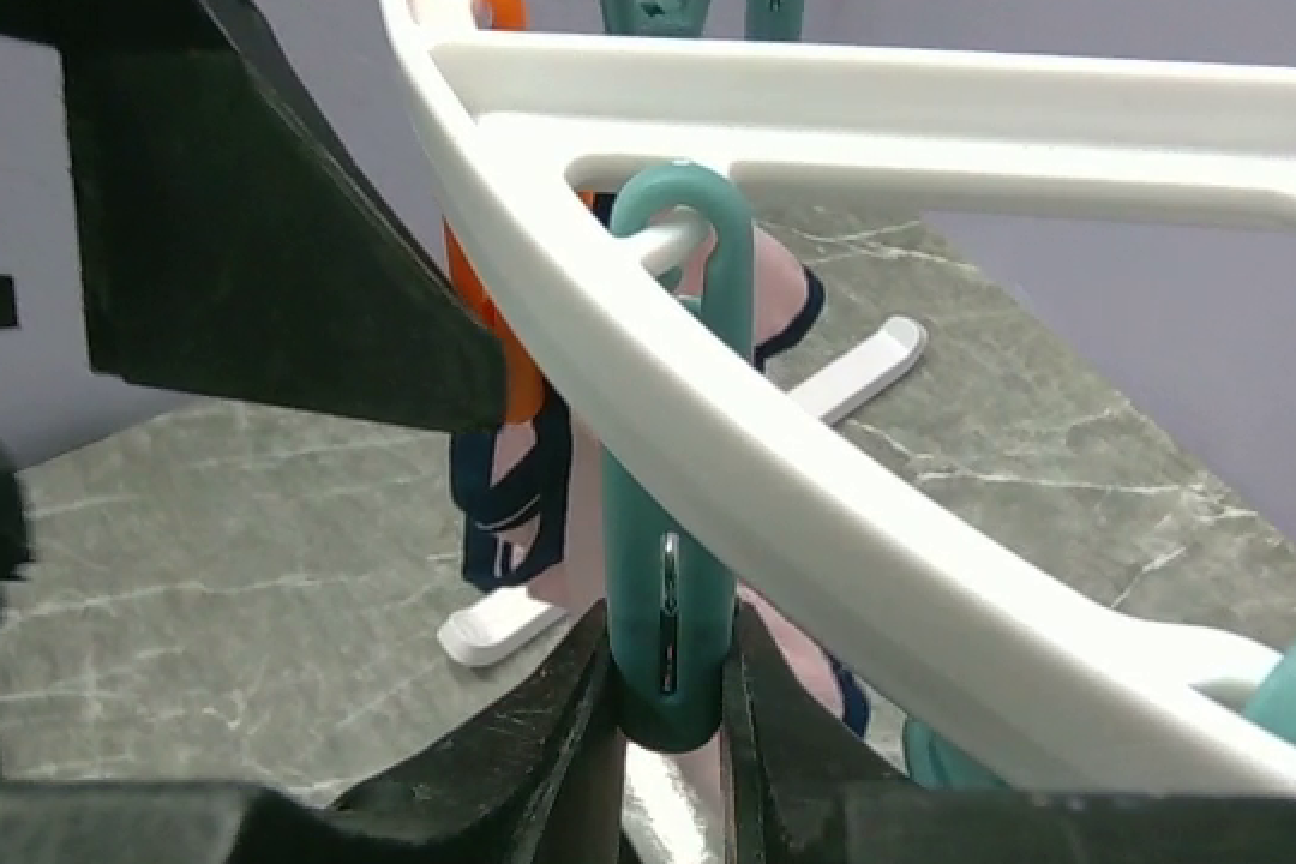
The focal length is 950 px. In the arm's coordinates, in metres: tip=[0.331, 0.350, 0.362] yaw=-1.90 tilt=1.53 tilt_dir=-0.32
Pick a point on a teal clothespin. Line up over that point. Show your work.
Teal clothespin: at (670, 586)
Spot straight below the gripper: (673, 623)
Offset right in the image ≈ 0.002 m
Offset up in the image ≈ -0.016 m, after correcting for the viewing angle (in raw pixels, the point is above the landing spot)
Image right, in the arm's axes = (cos(yaw), sin(yaw)) = (cos(-1.90), sin(-1.90)) = (-0.323, -0.946)
Image up, in the arm's axes = (-sin(yaw), cos(yaw)) = (0.946, -0.323)
Move = offset right * image right + offset up * image up = 0.002 * (-0.323, -0.946) + (-0.016) * (0.946, -0.323) = (-0.016, 0.003) m
Target = tip + move = (0.331, 0.350) + (-0.016, 0.003) = (0.315, 0.353) m
Distance to move = sqrt((-0.016)^2 + 0.003^2) = 0.016 m
Lined up before moving (within 0.02 m)? 0.016 < 0.02, so yes
